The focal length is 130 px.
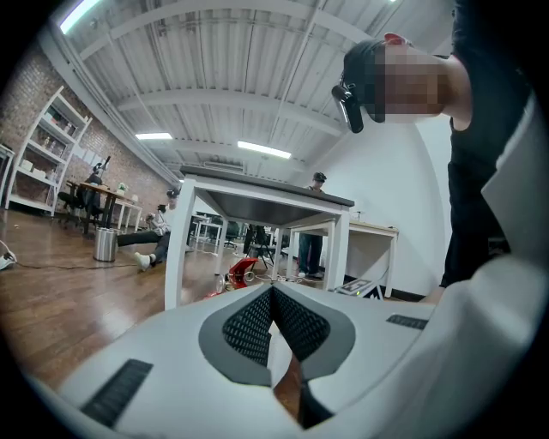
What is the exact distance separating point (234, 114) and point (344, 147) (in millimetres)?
2460

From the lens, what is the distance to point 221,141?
3.252 m

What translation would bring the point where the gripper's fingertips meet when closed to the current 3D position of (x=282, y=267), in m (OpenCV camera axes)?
(0.200, 0.946, 2.324)

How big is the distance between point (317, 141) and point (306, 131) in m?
0.445

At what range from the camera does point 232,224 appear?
17.068 feet

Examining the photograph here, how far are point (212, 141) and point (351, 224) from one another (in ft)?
13.066

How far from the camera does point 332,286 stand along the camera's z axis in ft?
1.849

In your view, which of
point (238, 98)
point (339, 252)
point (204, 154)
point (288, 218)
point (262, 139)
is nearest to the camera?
point (339, 252)

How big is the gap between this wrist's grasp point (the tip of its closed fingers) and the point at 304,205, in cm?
47.9

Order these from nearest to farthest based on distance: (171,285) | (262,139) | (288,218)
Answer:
(171,285) < (288,218) < (262,139)

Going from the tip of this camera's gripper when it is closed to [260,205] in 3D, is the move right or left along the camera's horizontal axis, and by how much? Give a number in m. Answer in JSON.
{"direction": "left", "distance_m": 0.080}

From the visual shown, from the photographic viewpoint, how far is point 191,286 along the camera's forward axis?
0.934m

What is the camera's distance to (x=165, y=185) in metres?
4.584

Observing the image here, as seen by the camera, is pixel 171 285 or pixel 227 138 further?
pixel 227 138

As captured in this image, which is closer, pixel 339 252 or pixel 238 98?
pixel 339 252

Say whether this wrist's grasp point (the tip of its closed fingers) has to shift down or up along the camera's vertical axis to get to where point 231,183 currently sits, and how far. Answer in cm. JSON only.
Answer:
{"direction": "up", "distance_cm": 18.6}

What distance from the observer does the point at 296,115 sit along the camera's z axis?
196.7 centimetres

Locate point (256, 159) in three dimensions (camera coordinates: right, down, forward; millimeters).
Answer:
(-440, -1651, 3587)

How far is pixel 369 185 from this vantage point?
1.688m

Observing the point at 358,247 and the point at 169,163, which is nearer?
the point at 358,247

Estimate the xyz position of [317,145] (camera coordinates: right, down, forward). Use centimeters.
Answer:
(119.0, -185.0, 301.6)

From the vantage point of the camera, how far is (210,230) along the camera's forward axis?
5168 mm

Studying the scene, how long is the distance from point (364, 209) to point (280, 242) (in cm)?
138.2

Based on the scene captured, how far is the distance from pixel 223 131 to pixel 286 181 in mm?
3146

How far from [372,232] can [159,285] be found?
194.9cm

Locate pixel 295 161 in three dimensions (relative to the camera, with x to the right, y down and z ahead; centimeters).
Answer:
(73.6, -171.9, 384.1)

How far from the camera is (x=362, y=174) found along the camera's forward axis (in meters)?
1.830
